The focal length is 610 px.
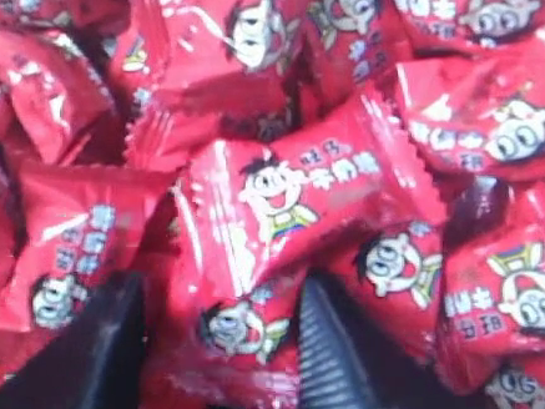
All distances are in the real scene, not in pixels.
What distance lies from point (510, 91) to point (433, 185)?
2.1 cm

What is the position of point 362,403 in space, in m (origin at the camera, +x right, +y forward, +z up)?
(0.010, 0.077, -0.023)

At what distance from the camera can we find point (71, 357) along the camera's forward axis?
0.275ft

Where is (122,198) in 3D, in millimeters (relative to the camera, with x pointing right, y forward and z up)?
(-28, 113, 1)

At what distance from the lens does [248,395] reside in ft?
0.36

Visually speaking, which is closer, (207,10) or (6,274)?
(207,10)

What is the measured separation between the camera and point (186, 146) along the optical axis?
0.12m

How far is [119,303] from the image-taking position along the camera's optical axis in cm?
9.9

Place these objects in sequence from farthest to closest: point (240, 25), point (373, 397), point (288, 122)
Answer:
1. point (288, 122)
2. point (240, 25)
3. point (373, 397)

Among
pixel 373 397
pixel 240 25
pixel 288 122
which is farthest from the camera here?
pixel 288 122

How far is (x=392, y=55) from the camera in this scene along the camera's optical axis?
0.394 feet

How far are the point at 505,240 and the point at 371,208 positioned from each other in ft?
0.08

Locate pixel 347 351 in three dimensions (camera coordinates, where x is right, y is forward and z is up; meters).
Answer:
(0.010, 0.089, -0.020)

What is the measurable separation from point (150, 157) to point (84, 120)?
0.01 m

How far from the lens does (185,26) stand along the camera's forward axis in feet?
0.34

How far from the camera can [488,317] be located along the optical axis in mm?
118

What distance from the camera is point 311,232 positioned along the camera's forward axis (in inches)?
4.15

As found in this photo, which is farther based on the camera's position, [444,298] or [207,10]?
[444,298]

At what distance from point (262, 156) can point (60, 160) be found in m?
0.04

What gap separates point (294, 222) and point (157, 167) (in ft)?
0.10

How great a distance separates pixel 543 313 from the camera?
113 millimetres

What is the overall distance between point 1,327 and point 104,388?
1.95 inches
